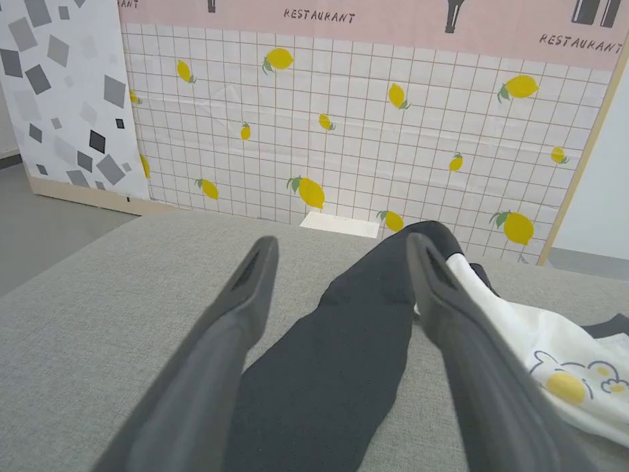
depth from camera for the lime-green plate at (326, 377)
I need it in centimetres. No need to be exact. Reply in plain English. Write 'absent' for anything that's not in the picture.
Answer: absent
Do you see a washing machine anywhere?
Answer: No.
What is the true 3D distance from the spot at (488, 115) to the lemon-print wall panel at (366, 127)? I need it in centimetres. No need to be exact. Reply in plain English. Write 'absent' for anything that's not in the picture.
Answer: Roughly 30 cm.
